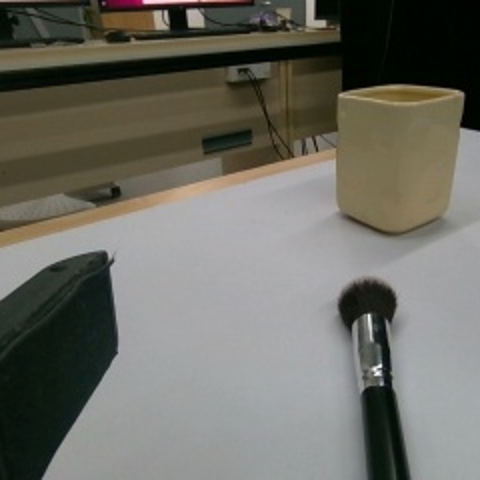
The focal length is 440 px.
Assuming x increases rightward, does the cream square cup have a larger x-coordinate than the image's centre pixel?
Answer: yes
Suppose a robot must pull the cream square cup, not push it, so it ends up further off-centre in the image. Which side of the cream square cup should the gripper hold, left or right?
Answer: right
